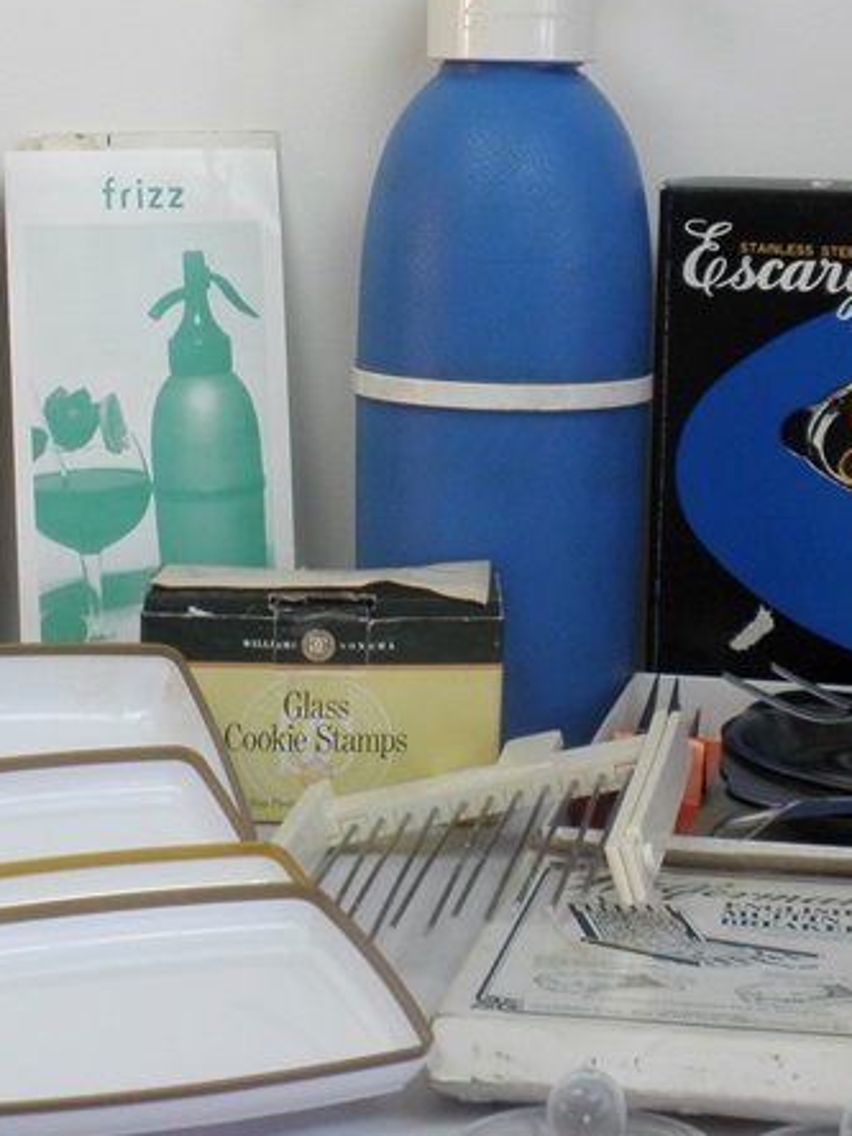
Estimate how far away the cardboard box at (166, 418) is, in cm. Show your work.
Edges: (112, 135), (131, 640)
True size ≈ 21.9 cm
Size in pixels = √((131 - 112)² + (640 - 135)²) = 505 px
Focal length ≈ 2730 px
Distance from the camera = focal length × true size / size in pixels = 2730 × 21.9 / 505 = 118.4 cm
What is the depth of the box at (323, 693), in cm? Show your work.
Edges: (140, 640), (503, 640)
True size ≈ 14.0 cm
Size in pixels = 503 - 140 = 363 px
Distance from the camera = focal length × true size / size in pixels = 2730 × 14.0 / 363 = 105.3 cm
